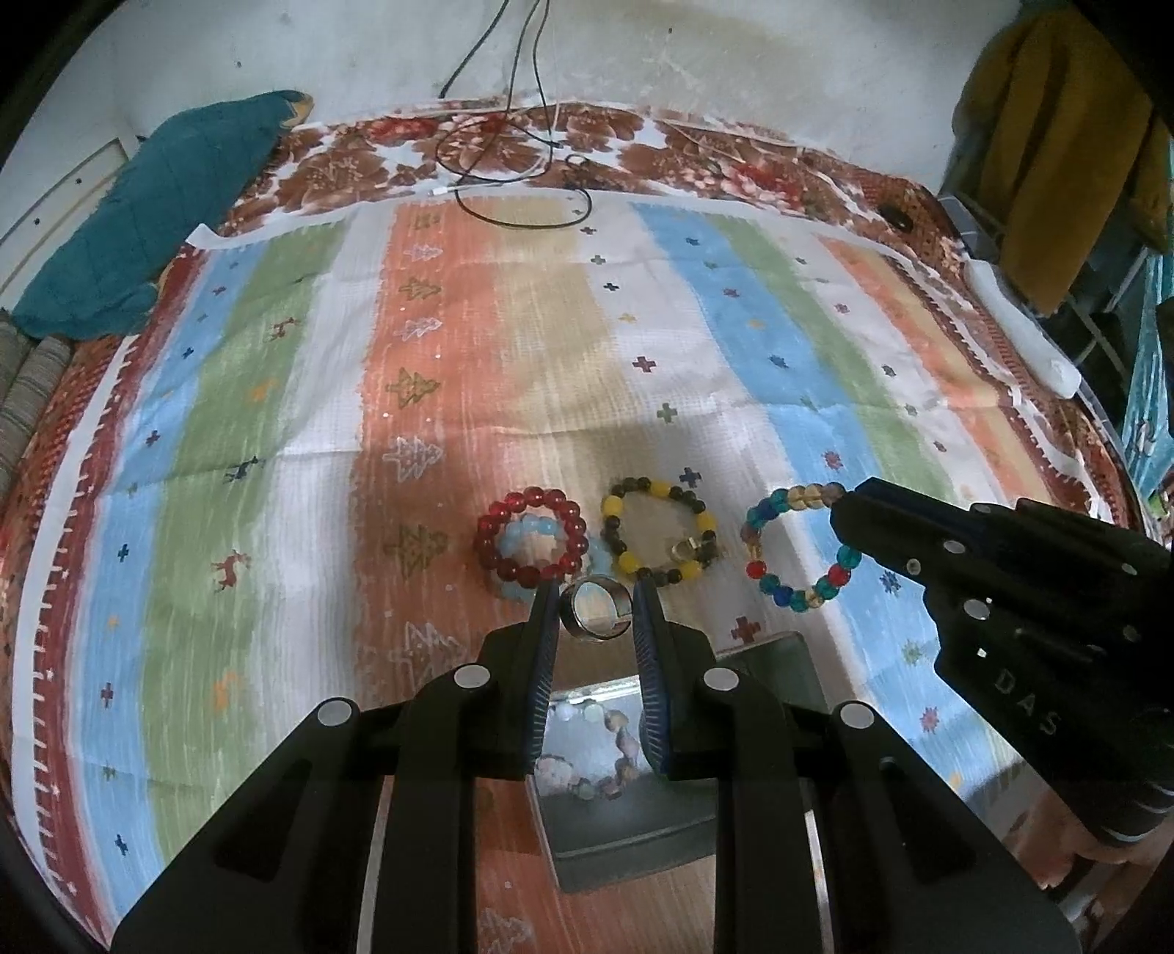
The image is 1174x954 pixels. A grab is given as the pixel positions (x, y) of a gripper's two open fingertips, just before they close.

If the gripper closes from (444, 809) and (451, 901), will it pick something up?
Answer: No

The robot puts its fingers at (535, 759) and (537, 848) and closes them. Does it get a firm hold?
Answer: Yes

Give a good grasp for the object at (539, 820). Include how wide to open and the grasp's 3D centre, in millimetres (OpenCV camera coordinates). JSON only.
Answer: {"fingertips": [[506, 808], [564, 801]], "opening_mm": 26, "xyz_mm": [-26, 143, 164]}

